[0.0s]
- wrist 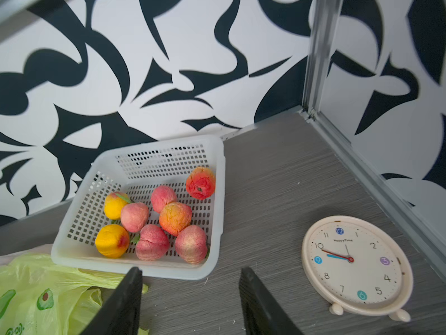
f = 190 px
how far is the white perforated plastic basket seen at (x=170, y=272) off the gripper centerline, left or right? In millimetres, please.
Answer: 40 millimetres left
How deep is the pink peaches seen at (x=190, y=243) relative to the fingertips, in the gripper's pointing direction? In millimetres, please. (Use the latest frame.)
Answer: 179 millimetres
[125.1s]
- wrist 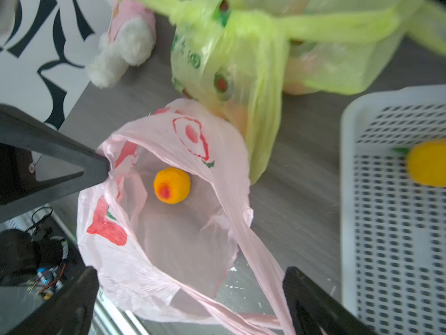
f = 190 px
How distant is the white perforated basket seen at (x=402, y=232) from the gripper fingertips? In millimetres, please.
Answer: 357 millimetres
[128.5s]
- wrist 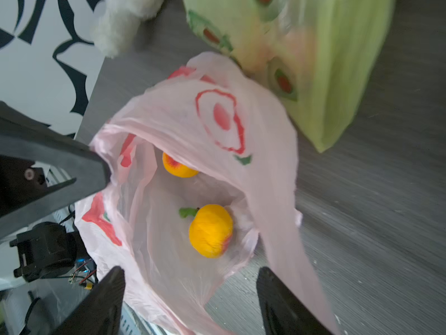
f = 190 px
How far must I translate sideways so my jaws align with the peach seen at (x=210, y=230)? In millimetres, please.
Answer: 14 millimetres right
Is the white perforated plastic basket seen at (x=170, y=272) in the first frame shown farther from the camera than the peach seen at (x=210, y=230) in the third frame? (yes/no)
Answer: yes
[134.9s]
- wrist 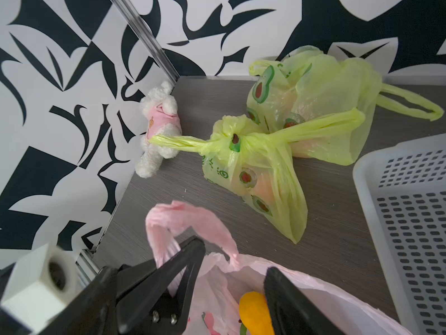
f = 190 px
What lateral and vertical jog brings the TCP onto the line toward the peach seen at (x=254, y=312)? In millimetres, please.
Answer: 96 millimetres right / 255 millimetres down
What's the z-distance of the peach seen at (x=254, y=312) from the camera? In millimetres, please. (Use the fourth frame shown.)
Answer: 315 millimetres
